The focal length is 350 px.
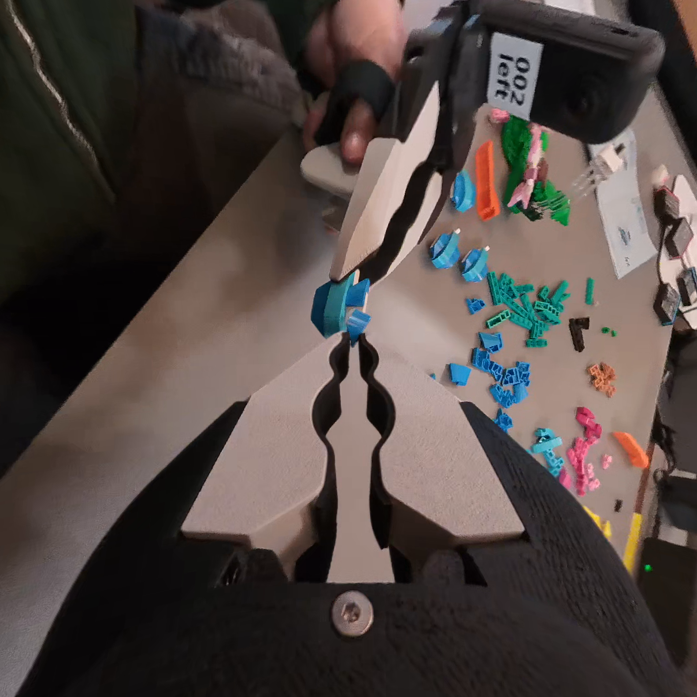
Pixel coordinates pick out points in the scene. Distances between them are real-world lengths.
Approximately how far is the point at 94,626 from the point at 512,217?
414 mm

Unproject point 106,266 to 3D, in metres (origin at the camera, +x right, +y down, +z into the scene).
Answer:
(-0.179, -0.060, 0.272)

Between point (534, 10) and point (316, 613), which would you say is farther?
point (534, 10)

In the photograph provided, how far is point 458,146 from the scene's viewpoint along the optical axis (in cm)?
21.5

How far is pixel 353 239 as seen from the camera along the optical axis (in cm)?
16.1

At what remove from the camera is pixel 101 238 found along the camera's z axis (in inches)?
10.06

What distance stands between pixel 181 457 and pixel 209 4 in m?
0.312

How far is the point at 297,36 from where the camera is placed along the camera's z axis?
0.213 metres

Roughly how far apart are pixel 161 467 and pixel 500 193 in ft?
1.232

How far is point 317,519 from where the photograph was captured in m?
0.070

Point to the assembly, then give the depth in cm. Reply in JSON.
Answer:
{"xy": [331, 306], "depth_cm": 16.0}

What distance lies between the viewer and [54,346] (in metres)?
0.262

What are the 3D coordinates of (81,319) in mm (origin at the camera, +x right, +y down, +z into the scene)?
(-200, -21, 272)

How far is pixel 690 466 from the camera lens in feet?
1.676

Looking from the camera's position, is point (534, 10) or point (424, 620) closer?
point (424, 620)

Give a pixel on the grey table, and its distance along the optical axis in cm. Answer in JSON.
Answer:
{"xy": [189, 356], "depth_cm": 20.4}

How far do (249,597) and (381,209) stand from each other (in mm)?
152

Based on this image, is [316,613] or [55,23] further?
[55,23]

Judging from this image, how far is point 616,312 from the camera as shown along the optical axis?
0.459 m
